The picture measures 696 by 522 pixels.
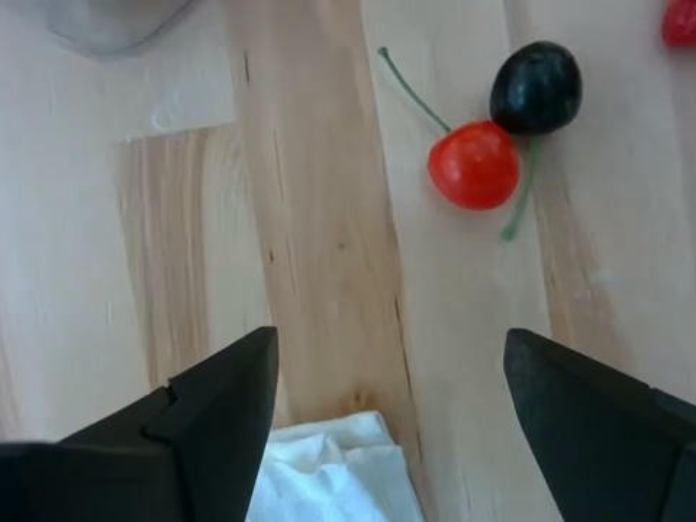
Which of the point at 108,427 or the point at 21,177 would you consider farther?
the point at 21,177

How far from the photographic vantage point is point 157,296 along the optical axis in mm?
153

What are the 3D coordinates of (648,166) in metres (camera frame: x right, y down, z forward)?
(0.093, -0.029, 0.144)

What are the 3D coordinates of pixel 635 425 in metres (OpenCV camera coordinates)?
(0.040, 0.023, 0.064)

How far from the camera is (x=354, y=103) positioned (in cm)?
14.7

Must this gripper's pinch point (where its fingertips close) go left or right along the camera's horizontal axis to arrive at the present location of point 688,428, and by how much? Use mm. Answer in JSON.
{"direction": "right", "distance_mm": 35}

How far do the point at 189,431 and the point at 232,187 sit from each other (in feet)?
0.333

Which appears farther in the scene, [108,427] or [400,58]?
[400,58]

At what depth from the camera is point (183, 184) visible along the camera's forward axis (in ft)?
0.495

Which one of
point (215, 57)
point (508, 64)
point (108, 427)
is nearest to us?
point (108, 427)

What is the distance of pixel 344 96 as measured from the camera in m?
0.147

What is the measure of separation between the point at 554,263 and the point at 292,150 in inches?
3.54

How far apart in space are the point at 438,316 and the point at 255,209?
0.067 meters

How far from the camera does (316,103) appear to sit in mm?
148

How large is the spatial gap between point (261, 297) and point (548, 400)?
0.093 metres

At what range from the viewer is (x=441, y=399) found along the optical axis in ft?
0.494

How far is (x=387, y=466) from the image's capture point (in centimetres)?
14.3

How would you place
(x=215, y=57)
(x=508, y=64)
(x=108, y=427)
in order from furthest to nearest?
(x=215, y=57)
(x=508, y=64)
(x=108, y=427)

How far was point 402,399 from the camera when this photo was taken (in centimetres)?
15.1

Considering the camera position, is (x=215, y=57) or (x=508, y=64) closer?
(x=508, y=64)

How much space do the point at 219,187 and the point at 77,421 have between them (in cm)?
9.2

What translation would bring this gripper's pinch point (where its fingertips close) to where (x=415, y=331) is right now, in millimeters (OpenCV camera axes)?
(11, 2, 41)

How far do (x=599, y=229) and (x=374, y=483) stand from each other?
0.105 metres

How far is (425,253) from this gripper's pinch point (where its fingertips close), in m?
0.047

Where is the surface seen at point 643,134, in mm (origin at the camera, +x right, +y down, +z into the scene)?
(91, -39, 143)

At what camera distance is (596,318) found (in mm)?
147

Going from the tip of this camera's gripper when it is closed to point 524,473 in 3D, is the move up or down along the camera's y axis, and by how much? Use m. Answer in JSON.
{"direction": "down", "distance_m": 0.049}
